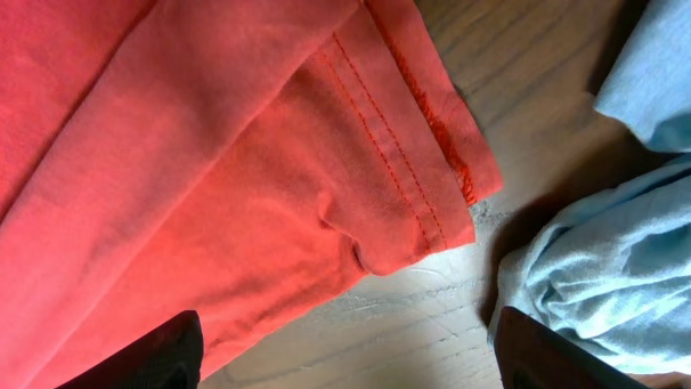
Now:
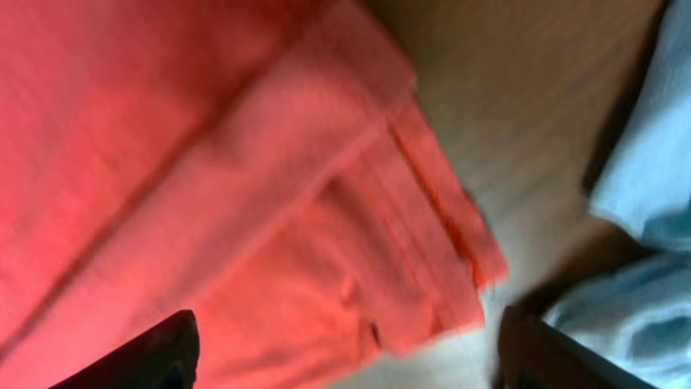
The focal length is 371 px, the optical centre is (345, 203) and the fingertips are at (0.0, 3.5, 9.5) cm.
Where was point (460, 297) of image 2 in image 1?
[448, 210]
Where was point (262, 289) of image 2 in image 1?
[229, 206]
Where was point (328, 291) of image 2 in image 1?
[304, 207]
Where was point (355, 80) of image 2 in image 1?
out of view
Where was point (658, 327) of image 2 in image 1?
[658, 238]
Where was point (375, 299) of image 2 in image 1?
[356, 215]
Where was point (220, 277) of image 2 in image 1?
[183, 195]
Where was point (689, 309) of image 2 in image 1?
out of view
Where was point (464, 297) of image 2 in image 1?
[453, 210]
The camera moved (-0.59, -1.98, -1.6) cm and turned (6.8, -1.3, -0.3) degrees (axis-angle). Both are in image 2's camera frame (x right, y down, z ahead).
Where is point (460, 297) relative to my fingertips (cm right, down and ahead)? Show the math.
Match in image 1: (448, 210)
Lens distortion: small
Without the rotation = (448, 210) rotated by (-6.8, 1.3, 0.3) degrees = (458, 255)
Shift in y = 255 - 297 = -42 px
Pixels from centre = 255 - 203 = 52 px
Depth = (focal length · move down - pixels from centre · move ahead) / shift = (371 · (-1.98) - 52 · (-1.6)) / (-42) = (-734.58 - (-83.2)) / (-42) = -651.38 / (-42) = 15.5 cm
Right of the camera = (x - centre x) · depth / focal length = (460 - 345) · 15.5 / 371 = 4.8 cm
Down from the camera = (y - centre y) · depth / focal length = (297 - 203) · 15.5 / 371 = 3.9 cm
Offset = (right, down, depth) - fingertips = (4.8, 3.9, 15.5) - (0.0, 3.5, 9.5) = (4.8, 0.4, 6.0) cm
Between the fingers? no
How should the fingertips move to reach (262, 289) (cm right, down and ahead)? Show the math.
Match in image 1: (229, 206)
Lens distortion: small
Without the rotation = (229, 206) rotated by (-6.8, 1.3, 0.3) degrees = (237, 250)
Shift in y = 250 - 289 = -39 px
Pixels from centre = 250 - 203 = 47 px
Depth = (focal length · move down - pixels from centre · move ahead) / shift = (371 · (-1.98) - 47 · (-1.6)) / (-39) = (-734.58 - (-75.2)) / (-39) = -659.38 / (-39) = 16.9 cm
Right of the camera = (x - centre x) · depth / focal length = (262 - 345) · 16.9 / 371 = -3.8 cm
Down from the camera = (y - centre y) · depth / focal length = (289 - 203) · 16.9 / 371 = 3.9 cm
Offset = (right, down, depth) - fingertips = (-3.8, 3.9, 16.9) - (0.0, 3.5, 9.5) = (-3.8, 0.4, 7.4) cm
Between the fingers? no
